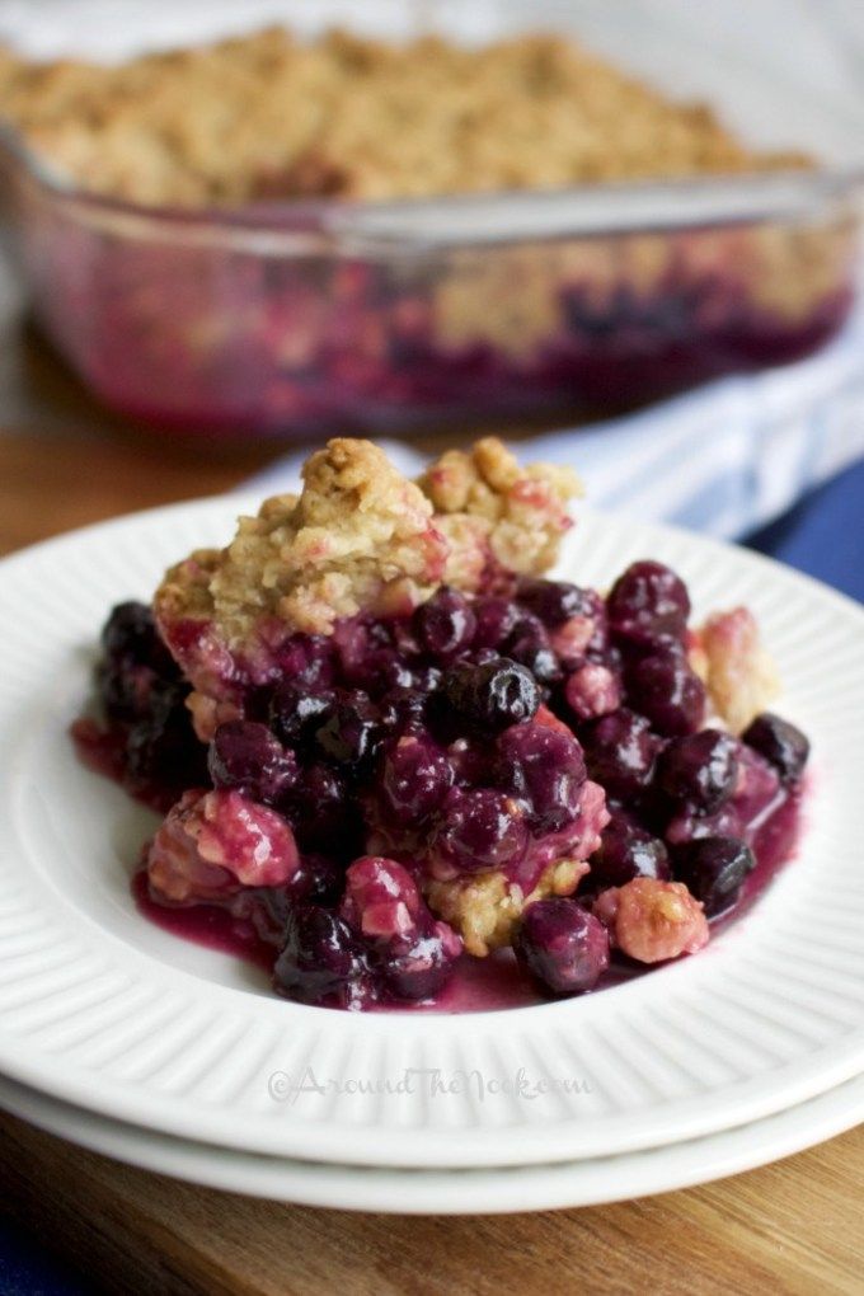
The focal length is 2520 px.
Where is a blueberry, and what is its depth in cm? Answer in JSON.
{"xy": [322, 961], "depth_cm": 34.8}
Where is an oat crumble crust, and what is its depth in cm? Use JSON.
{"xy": [356, 549], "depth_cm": 37.3}
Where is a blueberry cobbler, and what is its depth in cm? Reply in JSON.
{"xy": [442, 738], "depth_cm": 36.7}
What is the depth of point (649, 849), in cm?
37.4
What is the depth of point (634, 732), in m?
0.381
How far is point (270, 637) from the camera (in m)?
0.378
